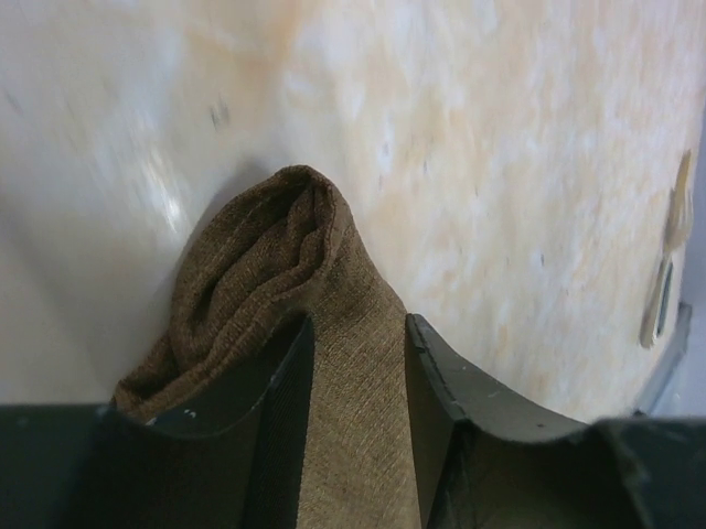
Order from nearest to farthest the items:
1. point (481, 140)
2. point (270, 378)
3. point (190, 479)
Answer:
point (190, 479) < point (270, 378) < point (481, 140)

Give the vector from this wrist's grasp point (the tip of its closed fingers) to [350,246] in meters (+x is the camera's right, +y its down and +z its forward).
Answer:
(-0.003, -0.025, -0.005)

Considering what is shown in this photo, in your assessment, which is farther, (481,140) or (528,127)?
(528,127)

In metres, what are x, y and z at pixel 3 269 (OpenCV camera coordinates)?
(-0.073, 0.001, 0.099)

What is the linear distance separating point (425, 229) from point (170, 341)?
112mm

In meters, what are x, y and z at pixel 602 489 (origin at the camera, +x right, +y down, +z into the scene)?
(0.019, 0.017, 0.036)

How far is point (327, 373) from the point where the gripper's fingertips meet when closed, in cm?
2.0

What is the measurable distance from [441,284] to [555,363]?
6.84 inches

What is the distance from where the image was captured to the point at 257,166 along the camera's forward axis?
5.38 inches

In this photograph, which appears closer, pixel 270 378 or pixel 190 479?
pixel 190 479

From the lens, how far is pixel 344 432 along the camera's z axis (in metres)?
0.167

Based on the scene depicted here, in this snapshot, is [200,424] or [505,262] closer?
[200,424]

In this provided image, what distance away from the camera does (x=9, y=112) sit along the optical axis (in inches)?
3.72

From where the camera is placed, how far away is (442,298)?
0.714 feet

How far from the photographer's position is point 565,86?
0.262 m

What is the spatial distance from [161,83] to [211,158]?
21mm

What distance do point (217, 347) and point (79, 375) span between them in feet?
0.107

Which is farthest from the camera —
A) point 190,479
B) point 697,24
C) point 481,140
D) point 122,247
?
point 697,24

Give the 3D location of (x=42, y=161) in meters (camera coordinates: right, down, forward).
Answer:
(-0.065, -0.022, 0.100)

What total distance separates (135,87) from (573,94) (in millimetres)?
244

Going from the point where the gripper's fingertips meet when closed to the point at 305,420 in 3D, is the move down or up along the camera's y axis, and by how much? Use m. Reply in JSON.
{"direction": "down", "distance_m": 0.023}

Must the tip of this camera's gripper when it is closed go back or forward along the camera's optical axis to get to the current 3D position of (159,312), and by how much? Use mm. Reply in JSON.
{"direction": "back", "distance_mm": 24}

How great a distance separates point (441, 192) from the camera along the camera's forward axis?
0.659 feet

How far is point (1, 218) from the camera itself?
0.319ft

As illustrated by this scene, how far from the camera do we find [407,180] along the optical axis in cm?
18.4

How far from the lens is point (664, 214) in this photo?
0.470 m
